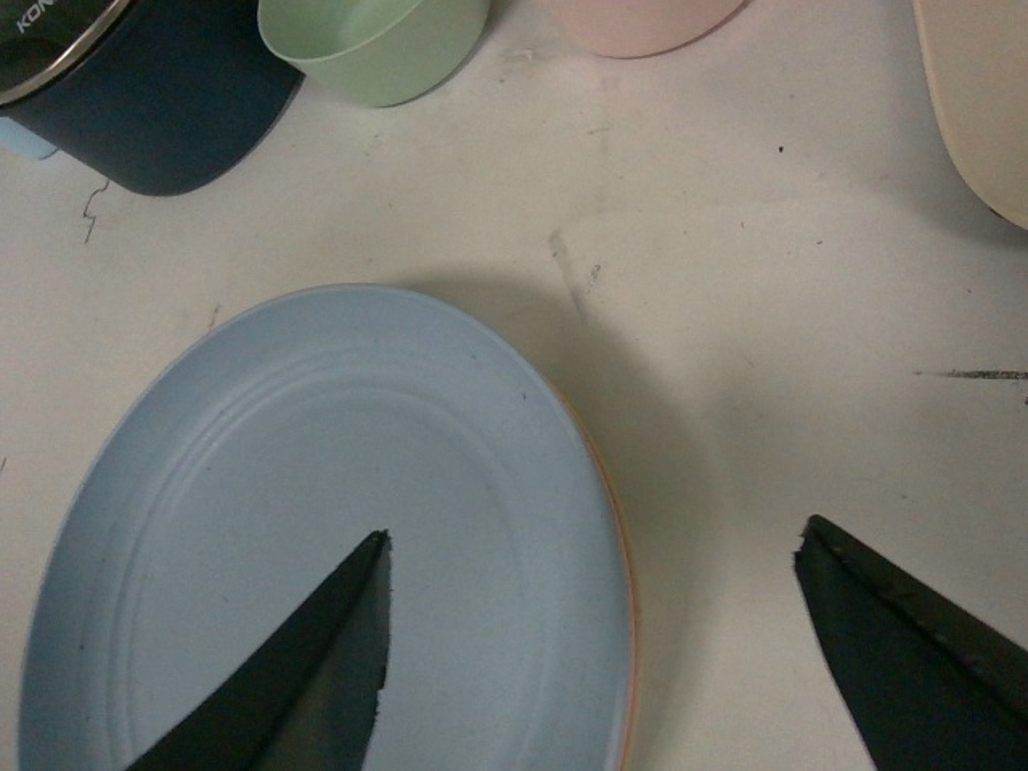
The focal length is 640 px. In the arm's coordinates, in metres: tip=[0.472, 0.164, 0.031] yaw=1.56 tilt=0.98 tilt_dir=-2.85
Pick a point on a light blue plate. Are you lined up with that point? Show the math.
Light blue plate: pixel (344, 413)
Spot straight below the gripper: (682, 594)
Gap right in the image ≈ -0.126 m
Gap up in the image ≈ 0.072 m
Image right, in the arm's axes = (cos(yaw), sin(yaw)) = (cos(1.56), sin(1.56)) = (0.011, 1.000)
Image up, in the arm's axes = (-sin(yaw), cos(yaw)) = (-1.000, 0.011)
Move = gap right × image right + gap up × image up = -0.126 × (0.011, 1.000) + 0.072 × (-1.000, 0.011) = (-0.073, -0.125) m
Target = tip + move = (0.472, 0.164) + (-0.073, -0.125) = (0.399, 0.039) m
Length of the move = √((-0.073)² + (-0.125)²) = 0.145 m
Lined up (within 0.02 m)? 0.145 ≥ 0.02, so no
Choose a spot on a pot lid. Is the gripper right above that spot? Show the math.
Pot lid: pixel (44, 32)
Spot straight below the gripper: (682, 594)
Gap right in the image ≈ -0.246 m
Gap up in the image ≈ 0.239 m
Image right, in the arm's axes = (cos(yaw), sin(yaw)) = (cos(1.56), sin(1.56)) = (0.011, 1.000)
Image up, in the arm's axes = (-sin(yaw), cos(yaw)) = (-1.000, 0.011)
Move = gap right × image right + gap up × image up = -0.246 × (0.011, 1.000) + 0.239 × (-1.000, 0.011) = (-0.242, -0.243) m
Target = tip + move = (0.472, 0.164) + (-0.242, -0.243) = (0.230, -0.079) m
Length of the move = √((-0.242)² + (-0.243)²) = 0.343 m
Lined up (within 0.02 m)? 0.343 ≥ 0.02, so no
